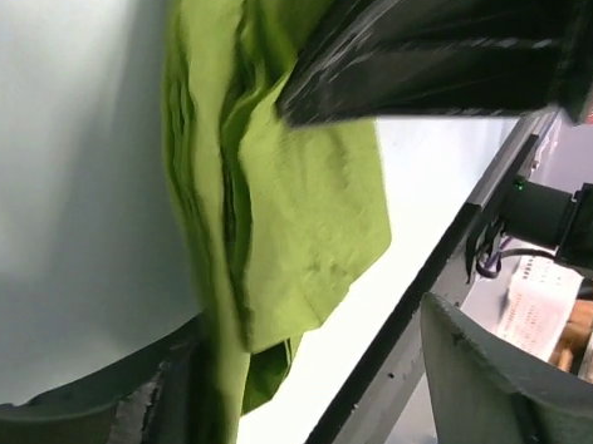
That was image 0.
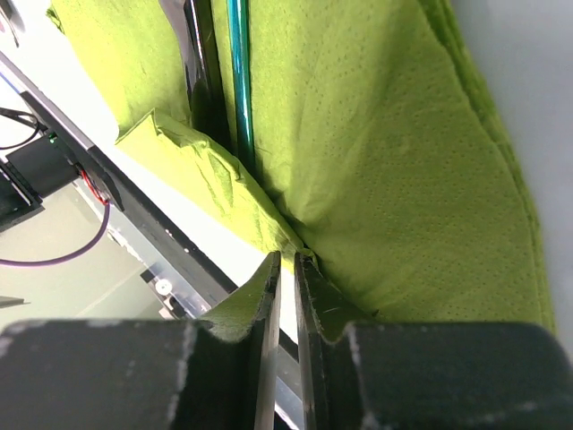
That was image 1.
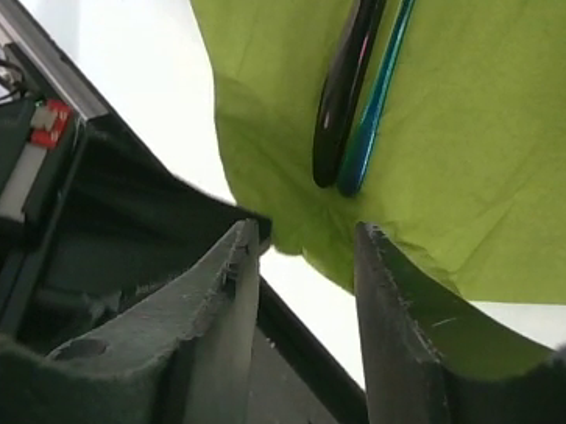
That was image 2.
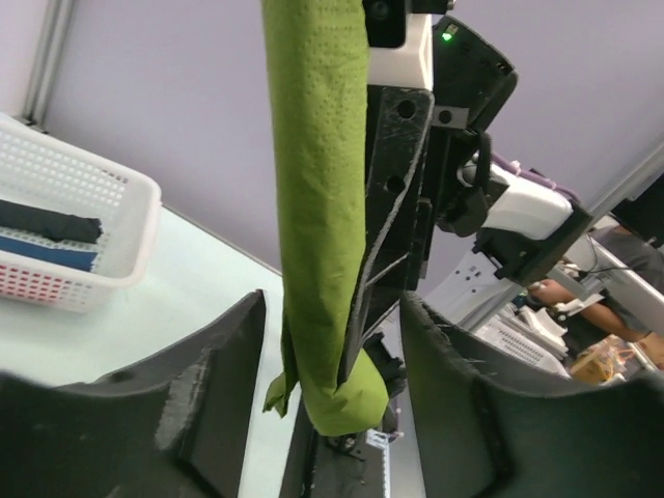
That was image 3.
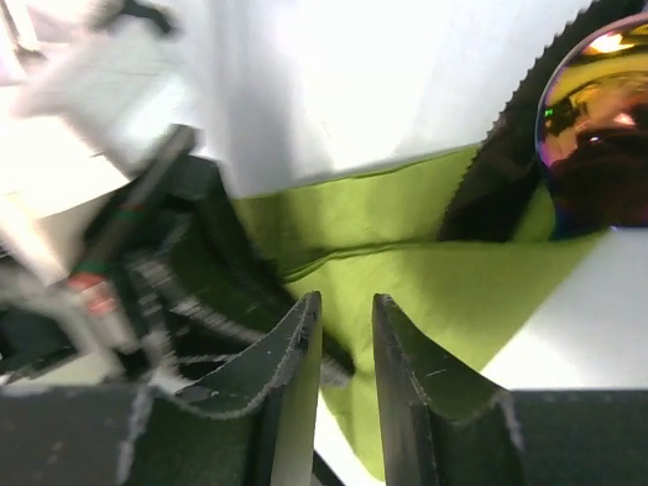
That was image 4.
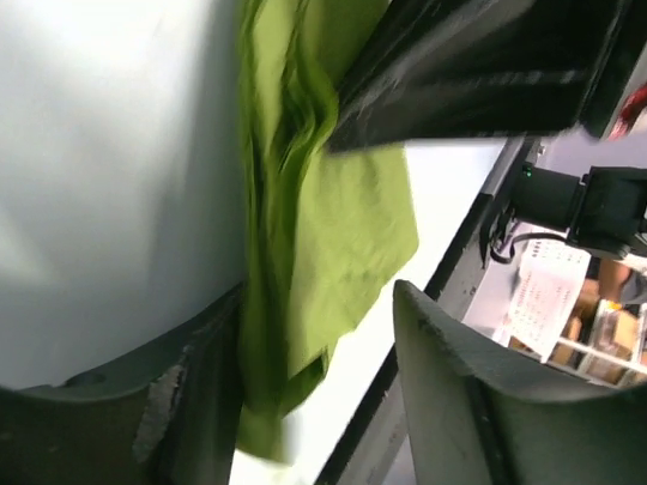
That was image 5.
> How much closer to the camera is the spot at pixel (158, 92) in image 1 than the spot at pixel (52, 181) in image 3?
19.0 inches
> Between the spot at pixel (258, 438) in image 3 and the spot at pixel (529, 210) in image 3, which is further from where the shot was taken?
The spot at pixel (258, 438) in image 3
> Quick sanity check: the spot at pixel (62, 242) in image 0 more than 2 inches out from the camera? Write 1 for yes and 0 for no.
1
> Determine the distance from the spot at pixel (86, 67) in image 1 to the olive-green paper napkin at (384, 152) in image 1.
Approximately 7.4 inches
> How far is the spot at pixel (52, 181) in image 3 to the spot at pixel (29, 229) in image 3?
Approximately 3.7 inches
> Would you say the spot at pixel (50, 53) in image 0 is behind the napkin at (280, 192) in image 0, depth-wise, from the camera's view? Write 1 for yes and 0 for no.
0
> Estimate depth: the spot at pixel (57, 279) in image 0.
Approximately 4.5 inches
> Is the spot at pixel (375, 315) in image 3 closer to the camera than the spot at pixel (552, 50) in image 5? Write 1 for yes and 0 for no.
0
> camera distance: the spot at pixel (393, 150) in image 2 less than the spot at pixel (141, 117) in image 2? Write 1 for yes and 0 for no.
1
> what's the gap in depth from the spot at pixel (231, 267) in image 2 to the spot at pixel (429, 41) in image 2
Approximately 4.1 inches
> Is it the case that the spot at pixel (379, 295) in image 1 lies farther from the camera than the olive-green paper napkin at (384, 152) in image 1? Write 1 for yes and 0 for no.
1
